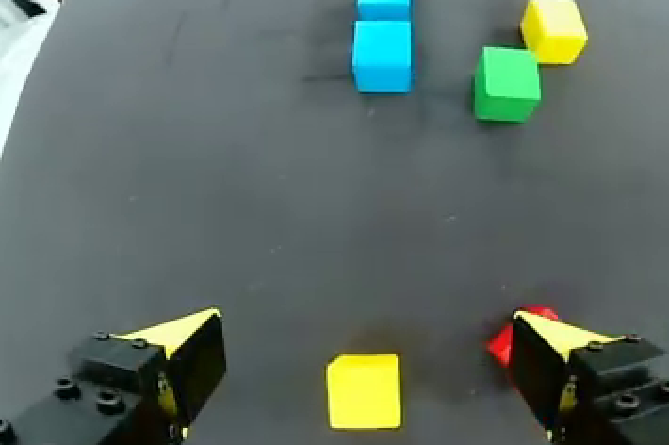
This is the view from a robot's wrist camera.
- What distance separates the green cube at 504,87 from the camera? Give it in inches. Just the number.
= 7.5
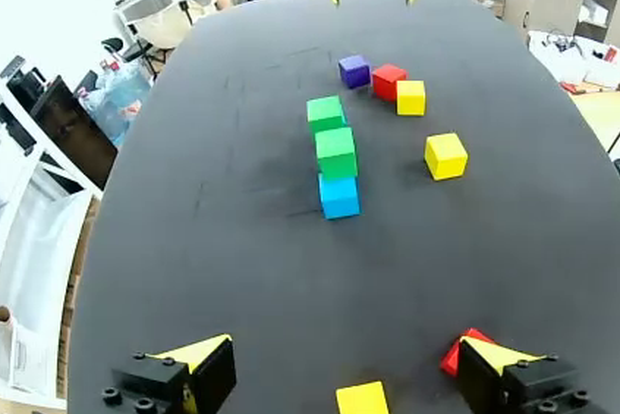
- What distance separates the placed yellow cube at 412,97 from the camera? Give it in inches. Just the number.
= 12.1
